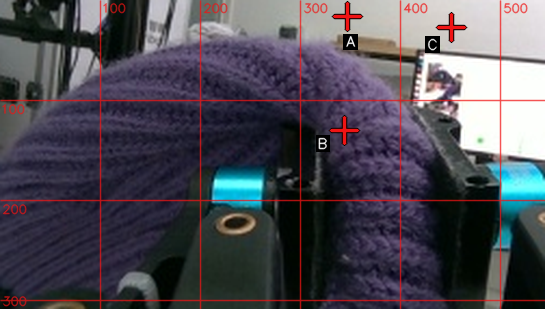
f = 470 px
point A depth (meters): 3.35
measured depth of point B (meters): 0.09
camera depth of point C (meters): 3.02
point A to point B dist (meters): 3.46
